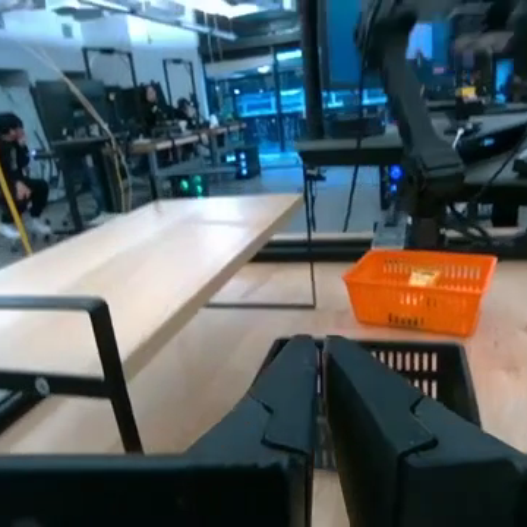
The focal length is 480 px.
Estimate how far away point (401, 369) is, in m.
0.400
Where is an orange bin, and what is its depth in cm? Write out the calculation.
Position in the image: (435, 308)
Edges: (348, 286), (482, 296)
Apparent span = sqrt((482 - 348)**2 + (296 - 286)**2) = 134 px
Physical span ~ 14.1 cm
Distance from the camera = focal length * physical span / apparent span = 480 * 14.1 / 134 = 50.5 cm
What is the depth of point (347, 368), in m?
0.087
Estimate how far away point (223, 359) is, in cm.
51.5
